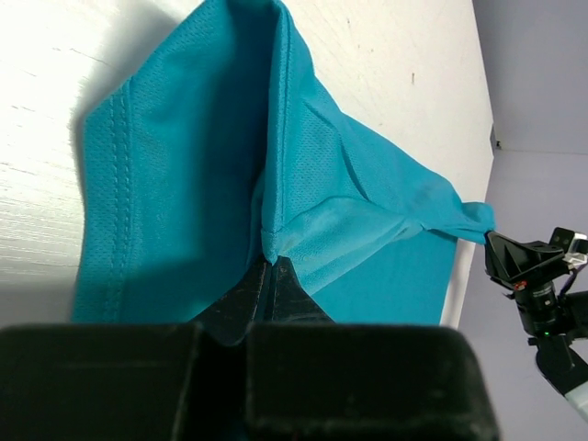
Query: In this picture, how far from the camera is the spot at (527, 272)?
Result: Around 54.8 centimeters
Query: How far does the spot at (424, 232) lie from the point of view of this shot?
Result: Around 41.3 centimeters
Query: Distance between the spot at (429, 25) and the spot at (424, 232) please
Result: Around 21.3 centimeters
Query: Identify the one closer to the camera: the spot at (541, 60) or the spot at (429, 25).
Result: The spot at (429, 25)
